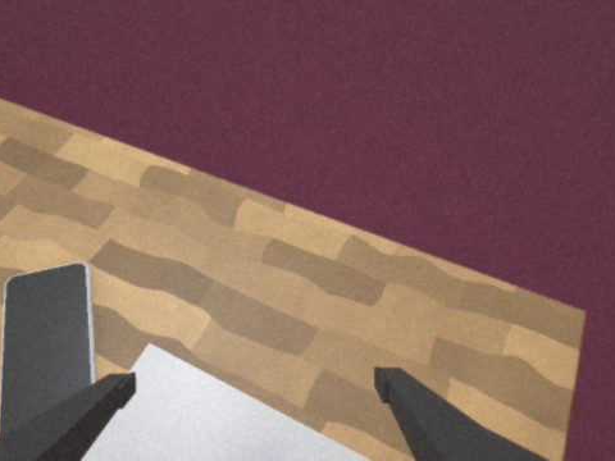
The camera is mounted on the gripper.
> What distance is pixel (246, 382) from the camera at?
40.0cm
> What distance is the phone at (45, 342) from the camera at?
40.2cm
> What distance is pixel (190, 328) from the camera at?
42.3cm
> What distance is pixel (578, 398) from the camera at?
110.6cm
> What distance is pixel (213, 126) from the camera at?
151.8cm
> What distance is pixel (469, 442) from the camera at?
10.8cm
